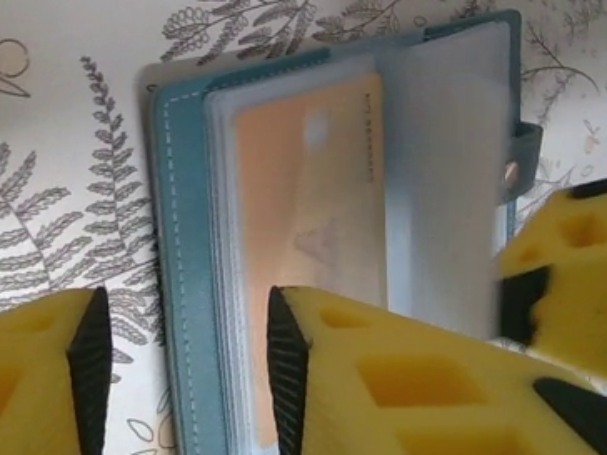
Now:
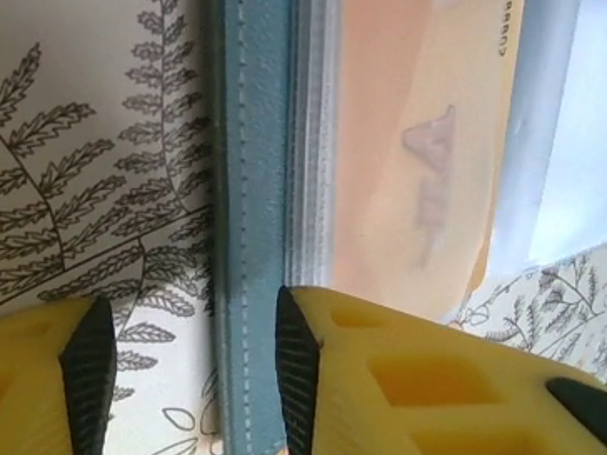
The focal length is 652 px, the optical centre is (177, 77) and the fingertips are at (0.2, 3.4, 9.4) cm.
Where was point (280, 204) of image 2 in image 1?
[208, 271]
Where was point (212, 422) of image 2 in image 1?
[169, 437]
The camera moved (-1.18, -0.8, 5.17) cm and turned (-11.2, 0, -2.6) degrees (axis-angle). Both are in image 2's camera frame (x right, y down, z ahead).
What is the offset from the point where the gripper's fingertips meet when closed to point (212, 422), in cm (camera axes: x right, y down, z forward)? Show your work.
Match in image 1: (169, 437)
Lens distortion: small
With the camera's turn undone = (169, 437) rotated by (11.2, 0, 2.6) degrees = (157, 285)
Disparity in y = 285 - 422 = -137 px
Pixels from centre = 285 - 77 = 208 px
Depth = (focal length * move down - pixels from centre * move ahead) / disparity = (652 * (-0.8) - 208 * 5.17) / (-137) = (-521.6 - 1075.36) / (-137) = -1596.96 / (-137) = 11.7 cm
Right of the camera = (x - centre x) * depth / focal length = (212 - 177) * 11.7 / 652 = 0.6 cm
Down from the camera = (y - centre y) * depth / focal length = (422 - 77) * 11.7 / 652 = 6.2 cm
From the fingertips = (right, down, depth) - fingertips = (0.6, 6.2, 11.7) - (0.2, 3.4, 9.4) = (0.4, 2.8, 2.3) cm
Is that point where the fingertips would close? no
